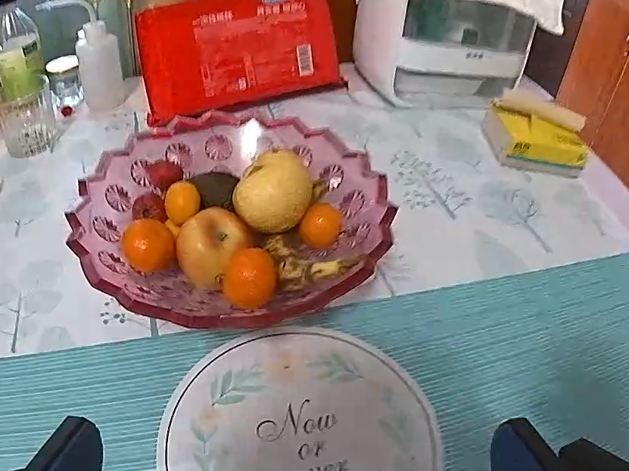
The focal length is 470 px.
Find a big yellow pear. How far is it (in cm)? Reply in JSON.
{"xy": [272, 190], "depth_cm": 36.1}
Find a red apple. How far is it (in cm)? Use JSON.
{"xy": [213, 245], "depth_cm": 36.0}
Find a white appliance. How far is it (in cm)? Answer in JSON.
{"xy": [445, 20], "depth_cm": 53.8}
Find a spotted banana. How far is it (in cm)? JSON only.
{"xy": [309, 265], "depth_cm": 35.0}
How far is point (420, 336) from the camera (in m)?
0.382
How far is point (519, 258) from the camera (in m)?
0.453
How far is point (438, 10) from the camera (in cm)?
52.3
